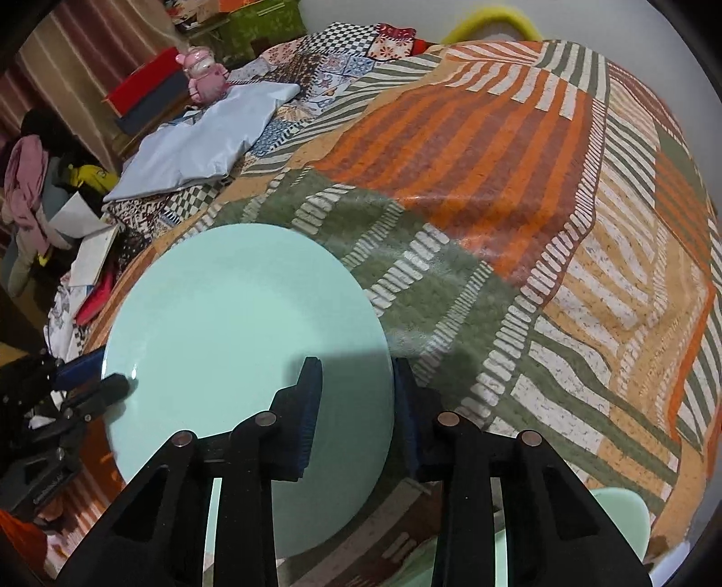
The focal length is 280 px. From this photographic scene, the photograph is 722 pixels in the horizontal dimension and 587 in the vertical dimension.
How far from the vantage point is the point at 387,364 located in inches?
4.37

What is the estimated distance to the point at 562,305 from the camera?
132mm

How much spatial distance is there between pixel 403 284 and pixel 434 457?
9.2 centimetres

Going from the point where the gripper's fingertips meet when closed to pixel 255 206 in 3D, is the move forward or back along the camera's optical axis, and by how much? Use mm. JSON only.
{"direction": "forward", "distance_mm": 37}

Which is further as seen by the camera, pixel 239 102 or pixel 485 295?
pixel 239 102

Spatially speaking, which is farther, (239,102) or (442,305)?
(239,102)

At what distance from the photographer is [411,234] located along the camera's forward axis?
0.152 metres

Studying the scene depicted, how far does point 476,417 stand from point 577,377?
7.3cm

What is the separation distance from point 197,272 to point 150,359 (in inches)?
2.57

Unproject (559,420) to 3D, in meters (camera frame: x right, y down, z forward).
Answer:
(0.108, 0.063, 0.106)

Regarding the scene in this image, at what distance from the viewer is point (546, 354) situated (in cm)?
12.2

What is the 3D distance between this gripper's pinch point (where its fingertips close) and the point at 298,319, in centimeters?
3.8

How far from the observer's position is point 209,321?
0.143m

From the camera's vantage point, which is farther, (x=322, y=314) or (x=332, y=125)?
(x=332, y=125)

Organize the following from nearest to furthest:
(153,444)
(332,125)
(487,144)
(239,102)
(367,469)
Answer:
(367,469), (153,444), (487,144), (332,125), (239,102)

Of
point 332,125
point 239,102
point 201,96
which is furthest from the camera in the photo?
point 201,96

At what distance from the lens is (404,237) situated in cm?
15.2

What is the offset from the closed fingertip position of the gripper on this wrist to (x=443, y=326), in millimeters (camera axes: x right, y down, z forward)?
(43, -24, 0)

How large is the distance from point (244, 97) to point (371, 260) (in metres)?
0.640

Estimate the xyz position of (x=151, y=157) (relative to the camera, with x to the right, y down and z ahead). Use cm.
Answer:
(-46.4, -32.8, 45.6)

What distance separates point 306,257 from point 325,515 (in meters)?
0.121

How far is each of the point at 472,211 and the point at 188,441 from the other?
167 millimetres

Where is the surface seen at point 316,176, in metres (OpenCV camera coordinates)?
(-0.024, -0.080, 0.168)

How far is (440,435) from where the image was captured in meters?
0.072

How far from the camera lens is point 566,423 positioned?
10.4cm

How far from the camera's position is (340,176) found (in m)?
0.163

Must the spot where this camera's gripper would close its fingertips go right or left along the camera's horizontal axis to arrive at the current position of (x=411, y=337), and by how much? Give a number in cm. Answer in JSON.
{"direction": "right", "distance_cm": 2.6}
